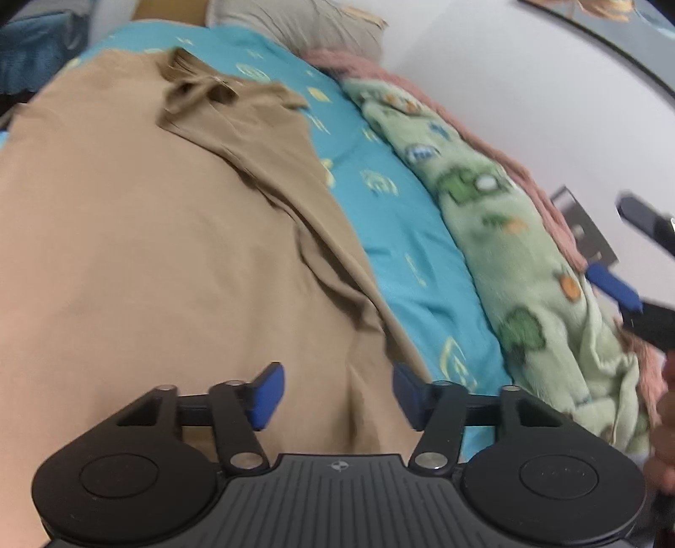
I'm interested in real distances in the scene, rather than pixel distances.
What is the distance between the point at column 101, row 120 and the point at column 228, row 88, measured point to point? A rough figure will do. 174 mm.
What's the z-distance of the point at column 495, row 189 from the camera? A rough figure will do. 549 mm.
The point at column 228, row 88 further away than the point at column 378, row 36? Yes or no? No.
How far off is the point at column 415, row 245 from whoever took this picture? A rough figure will do. 480 mm.
